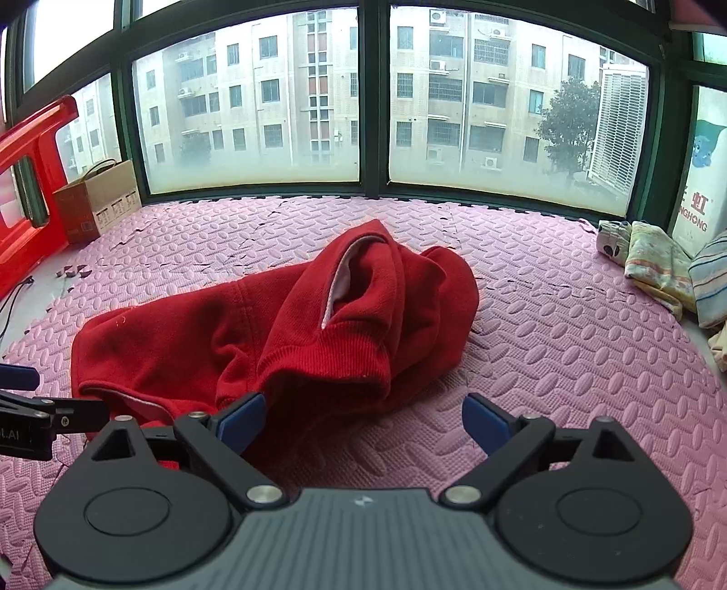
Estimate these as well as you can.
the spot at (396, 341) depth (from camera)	20.3 centimetres
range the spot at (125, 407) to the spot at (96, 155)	89.4 centimetres
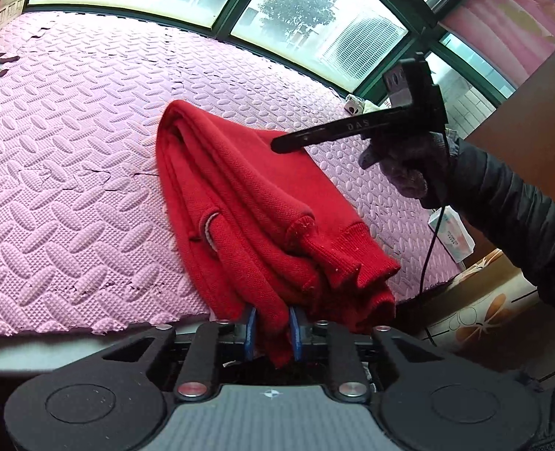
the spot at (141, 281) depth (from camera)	16.7 centimetres
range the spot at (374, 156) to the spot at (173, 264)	24.1 centimetres
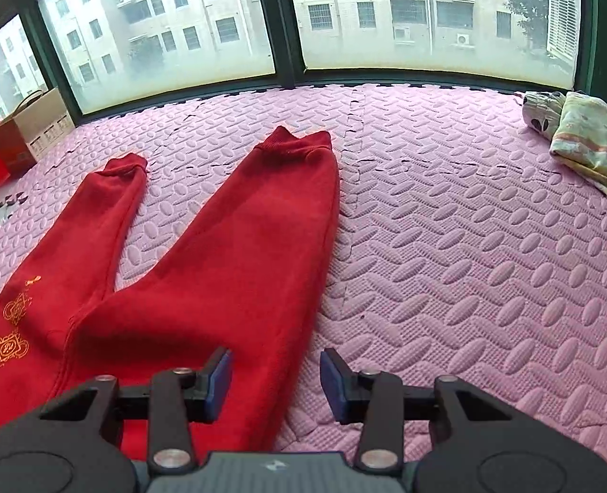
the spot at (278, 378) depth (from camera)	19.1 centimetres
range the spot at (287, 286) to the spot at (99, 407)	18.1 centimetres
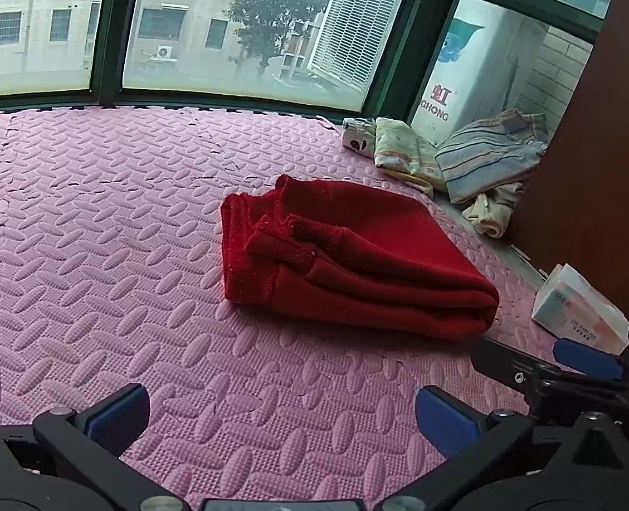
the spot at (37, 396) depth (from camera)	19.8 centimetres
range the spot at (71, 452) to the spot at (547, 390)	17.3 centimetres
